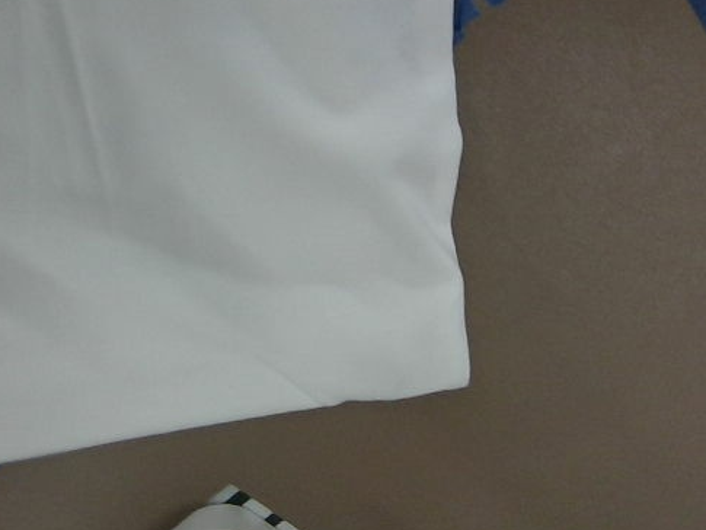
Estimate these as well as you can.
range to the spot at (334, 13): 21cm
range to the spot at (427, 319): 26cm
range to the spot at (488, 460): 30cm
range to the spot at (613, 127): 24cm
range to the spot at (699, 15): 23cm
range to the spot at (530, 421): 29cm
